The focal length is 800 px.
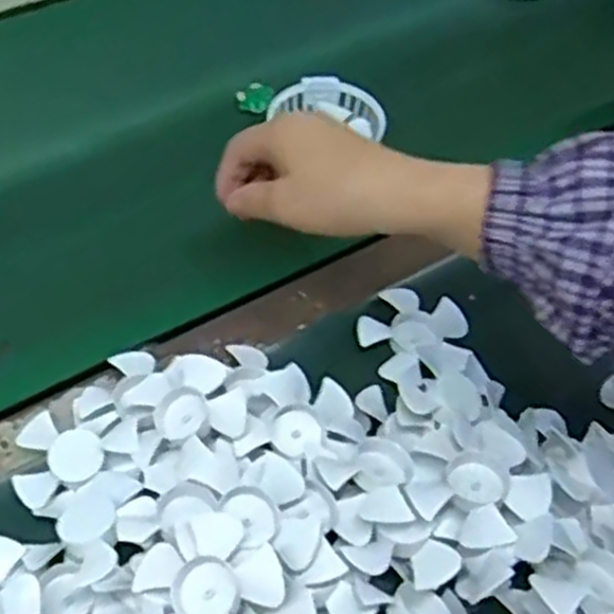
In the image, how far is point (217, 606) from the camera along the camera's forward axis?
0.386 metres

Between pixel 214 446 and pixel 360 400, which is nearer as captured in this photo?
pixel 214 446

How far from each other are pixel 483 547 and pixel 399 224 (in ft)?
0.550

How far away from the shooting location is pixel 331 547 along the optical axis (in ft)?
1.381

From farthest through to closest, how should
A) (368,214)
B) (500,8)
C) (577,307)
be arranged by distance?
(500,8) > (368,214) > (577,307)

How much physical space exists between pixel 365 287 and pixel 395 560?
19.0 cm

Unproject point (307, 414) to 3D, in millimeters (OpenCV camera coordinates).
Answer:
(0, 61, 462)

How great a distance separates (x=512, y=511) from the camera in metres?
0.427

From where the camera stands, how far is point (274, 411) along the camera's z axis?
46.3 cm

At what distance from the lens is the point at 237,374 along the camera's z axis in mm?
491

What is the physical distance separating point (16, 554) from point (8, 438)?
0.266 feet

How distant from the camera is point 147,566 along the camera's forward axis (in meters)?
0.398

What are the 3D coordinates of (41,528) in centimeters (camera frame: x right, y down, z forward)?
(-14.1, 11.8, 42.4)

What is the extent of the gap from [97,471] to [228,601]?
113mm

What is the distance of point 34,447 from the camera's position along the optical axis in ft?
1.500

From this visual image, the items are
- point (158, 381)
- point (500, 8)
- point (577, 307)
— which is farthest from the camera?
point (500, 8)

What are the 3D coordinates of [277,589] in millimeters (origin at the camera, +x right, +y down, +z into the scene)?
(-14, 132, 383)

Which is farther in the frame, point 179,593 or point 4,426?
point 4,426

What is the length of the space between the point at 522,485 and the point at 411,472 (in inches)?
2.24

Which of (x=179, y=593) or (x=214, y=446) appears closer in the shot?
(x=179, y=593)

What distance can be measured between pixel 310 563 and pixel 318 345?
0.518 feet

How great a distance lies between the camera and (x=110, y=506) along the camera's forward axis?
427 millimetres

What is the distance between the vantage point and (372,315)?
20.96 inches
